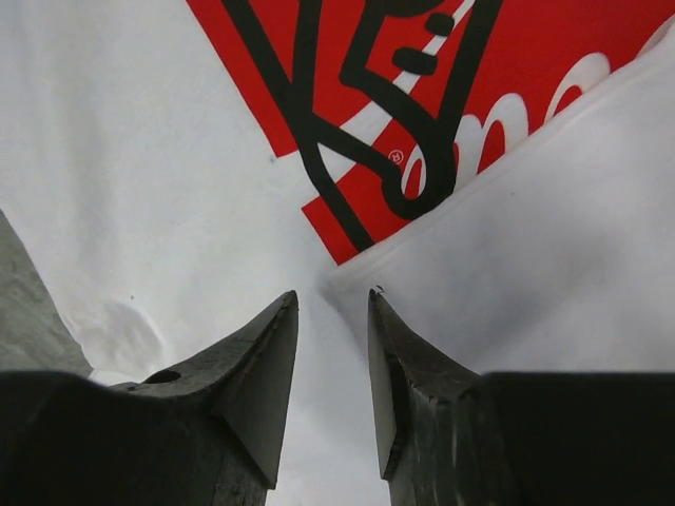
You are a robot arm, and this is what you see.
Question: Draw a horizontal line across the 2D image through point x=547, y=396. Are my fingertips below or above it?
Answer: Above.

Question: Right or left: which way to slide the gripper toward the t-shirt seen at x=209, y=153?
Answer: Left.

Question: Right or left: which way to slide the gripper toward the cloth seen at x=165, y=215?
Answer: Left.

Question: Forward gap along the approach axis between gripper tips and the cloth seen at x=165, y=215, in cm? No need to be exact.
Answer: Approximately 3 centimetres.

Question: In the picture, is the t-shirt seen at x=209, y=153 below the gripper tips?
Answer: No.

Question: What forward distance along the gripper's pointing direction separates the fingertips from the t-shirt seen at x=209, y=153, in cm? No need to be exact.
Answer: Approximately 4 centimetres.

